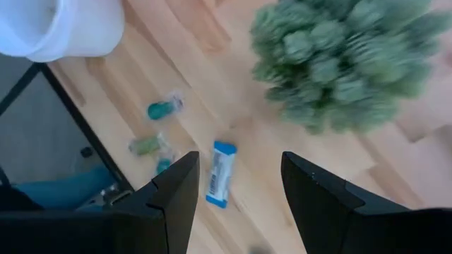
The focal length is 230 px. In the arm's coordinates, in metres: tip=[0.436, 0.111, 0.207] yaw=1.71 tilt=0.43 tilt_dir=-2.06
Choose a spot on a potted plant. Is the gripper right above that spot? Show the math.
Potted plant: at (339, 60)
Spot straight below the gripper: (287, 123)
Gap right in the picture ≈ 0.045 m
Gap up in the picture ≈ 0.058 m
Picture right, in the arm's axes = (cos(yaw), sin(yaw)) = (cos(1.71), sin(1.71)) = (-0.139, 0.990)
Picture up, in the arm's axes = (-sin(yaw), cos(yaw)) = (-0.990, -0.139)
Move = gap right × picture right + gap up × picture up = 0.045 × (-0.139, 0.990) + 0.058 × (-0.990, -0.139) = (-0.064, 0.036) m
New position = tip + move = (0.436, 0.111) + (-0.064, 0.036) = (0.372, 0.147) m
Distance to move = √((-0.064)² + 0.036²) = 0.073 m
Lined up (within 0.02 m)? 0.073 ≥ 0.02, so no
